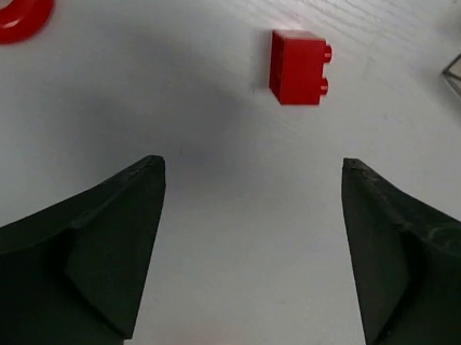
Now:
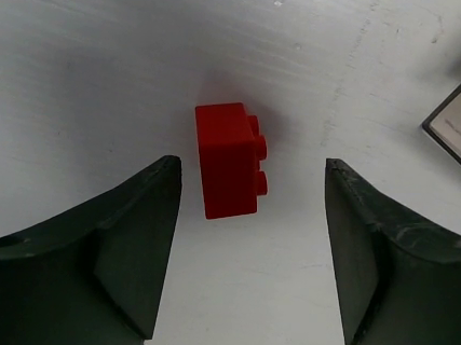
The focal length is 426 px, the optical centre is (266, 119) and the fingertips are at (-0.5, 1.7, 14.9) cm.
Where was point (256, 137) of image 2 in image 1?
[324, 46]
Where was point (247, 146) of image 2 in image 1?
[315, 54]
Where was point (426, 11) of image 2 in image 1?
out of view
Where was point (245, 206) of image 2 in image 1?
[310, 101]
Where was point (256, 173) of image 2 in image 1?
[320, 75]
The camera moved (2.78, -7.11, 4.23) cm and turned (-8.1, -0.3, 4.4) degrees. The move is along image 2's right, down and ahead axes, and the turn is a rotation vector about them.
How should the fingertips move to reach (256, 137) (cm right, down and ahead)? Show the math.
Same point in image 1: (324, 46)
Lens distortion: small
With the camera's turn undone = (324, 46) rotated by (8.1, 0.3, -4.4) degrees = (320, -23)
Shift in y = -23 - 137 = -160 px
Pixels from centre = -23 - 119 = -142 px
Depth = (focal length · move down - pixels from centre · move ahead) / shift = (426 · (-7.11) - (-142) · 4.23) / (-160) = (-3028.86 - (-600.66)) / (-160) = -2428.2 / (-160) = 15.2 cm
Right of the camera = (x - centre x) · depth / focal length = (256 - 266) · 15.2 / 426 = -0.4 cm
Down from the camera = (y - centre y) · depth / focal length = (137 - 119) · 15.2 / 426 = 0.6 cm
Offset = (right, down, depth) - fingertips = (-0.4, 0.6, 15.2) - (-0.5, 1.7, 14.9) = (0.1, -1.1, 0.3) cm
Between the fingers? maybe
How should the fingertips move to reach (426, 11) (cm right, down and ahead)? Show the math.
Same point in image 1: out of view, so can't triangulate
Depth ≈ 16.8 cm
Right of the camera = (x - centre x) · depth / focal length = (426 - 266) · 16.8 / 426 = 6.3 cm
Down from the camera = (y - centre y) · depth / focal length = (11 - 119) · 16.8 / 426 = -4.3 cm
Offset = (right, down, depth) - fingertips = (6.3, -4.3, 16.8) - (-0.5, 1.7, 14.9) = (6.8, -6.0, 1.9) cm
Between the fingers? no
